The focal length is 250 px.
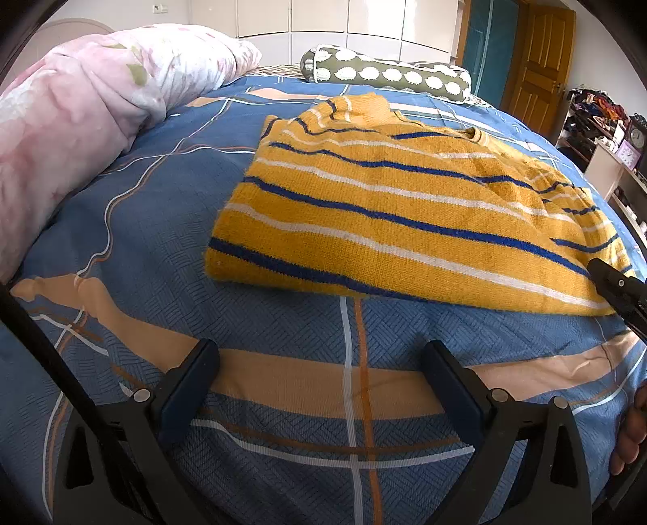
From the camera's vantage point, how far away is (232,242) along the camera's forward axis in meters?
0.110

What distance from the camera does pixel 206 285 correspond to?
11.9cm

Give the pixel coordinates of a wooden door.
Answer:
(538, 65)

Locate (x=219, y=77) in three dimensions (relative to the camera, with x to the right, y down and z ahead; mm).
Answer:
(-241, -460, 421)

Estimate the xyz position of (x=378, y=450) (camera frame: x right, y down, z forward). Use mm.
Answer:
(22, 69, 75)

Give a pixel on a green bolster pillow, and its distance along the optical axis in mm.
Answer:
(388,77), 409 mm

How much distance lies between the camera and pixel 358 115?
0.206m

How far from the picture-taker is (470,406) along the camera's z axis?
62 millimetres

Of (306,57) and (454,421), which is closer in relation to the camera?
(454,421)

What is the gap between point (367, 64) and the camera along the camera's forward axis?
392 mm

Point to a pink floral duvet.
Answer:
(81,113)

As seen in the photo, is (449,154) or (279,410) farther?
(449,154)

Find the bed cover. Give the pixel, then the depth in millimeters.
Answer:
(283,424), 81 millimeters

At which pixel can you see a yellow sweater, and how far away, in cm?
(404, 218), 11.8 cm

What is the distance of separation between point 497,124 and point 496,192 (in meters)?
0.439

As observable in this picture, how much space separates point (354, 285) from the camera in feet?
0.355

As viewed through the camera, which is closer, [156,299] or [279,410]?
[279,410]

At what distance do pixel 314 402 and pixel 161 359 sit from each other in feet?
0.229

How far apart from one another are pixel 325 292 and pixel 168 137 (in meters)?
0.322

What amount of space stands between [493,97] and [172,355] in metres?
3.750

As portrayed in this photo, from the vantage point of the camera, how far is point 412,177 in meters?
0.131

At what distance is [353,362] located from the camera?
9.9 cm
